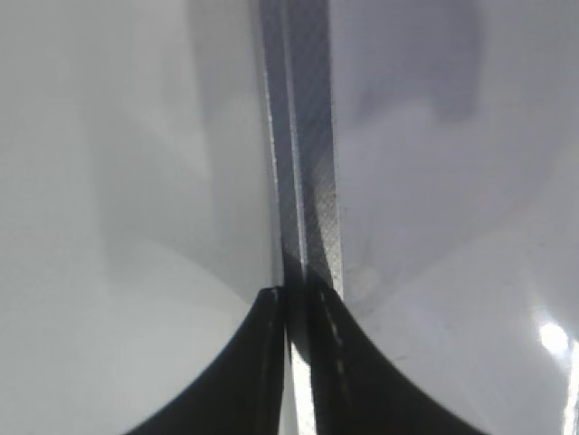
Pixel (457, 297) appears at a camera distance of 14 cm.
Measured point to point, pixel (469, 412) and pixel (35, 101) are 16 cm apart.
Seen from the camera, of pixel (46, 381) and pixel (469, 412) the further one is pixel (469, 412).
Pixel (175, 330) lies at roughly 13 cm from the camera.
